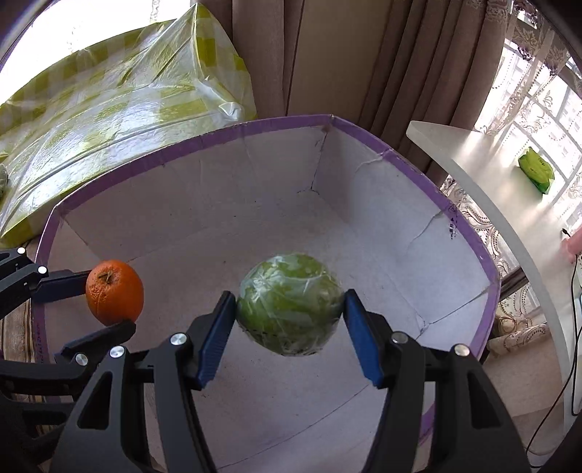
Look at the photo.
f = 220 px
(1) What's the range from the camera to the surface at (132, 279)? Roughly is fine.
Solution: 113 mm.
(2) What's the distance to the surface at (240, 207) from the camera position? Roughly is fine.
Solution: 262 mm.
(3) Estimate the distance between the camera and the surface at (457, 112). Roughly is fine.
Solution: 386 mm.
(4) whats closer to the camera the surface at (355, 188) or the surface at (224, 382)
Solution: The surface at (224, 382).
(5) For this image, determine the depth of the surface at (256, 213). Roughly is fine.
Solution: 273 mm.
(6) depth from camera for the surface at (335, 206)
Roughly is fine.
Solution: 286 mm.
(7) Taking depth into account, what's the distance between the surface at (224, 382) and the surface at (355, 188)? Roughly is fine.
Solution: 243 mm.
